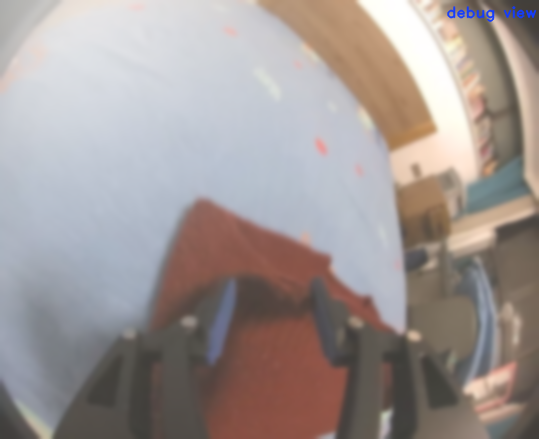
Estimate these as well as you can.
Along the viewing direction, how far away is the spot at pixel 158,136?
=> approx. 0.216 m
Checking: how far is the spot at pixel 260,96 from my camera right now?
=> approx. 0.390 m
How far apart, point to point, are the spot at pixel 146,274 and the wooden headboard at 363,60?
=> approx. 1.710 m
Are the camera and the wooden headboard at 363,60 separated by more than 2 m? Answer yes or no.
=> no
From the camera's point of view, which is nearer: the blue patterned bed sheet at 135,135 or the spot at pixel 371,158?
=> the blue patterned bed sheet at 135,135
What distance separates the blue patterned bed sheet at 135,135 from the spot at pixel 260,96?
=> approx. 0.297 m
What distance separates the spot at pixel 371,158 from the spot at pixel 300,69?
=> approx. 0.550 m
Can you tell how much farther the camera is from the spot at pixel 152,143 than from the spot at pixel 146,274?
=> approx. 0.034 m
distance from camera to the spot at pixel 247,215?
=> approx. 0.281 m
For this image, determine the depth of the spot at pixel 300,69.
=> approx. 0.657 m
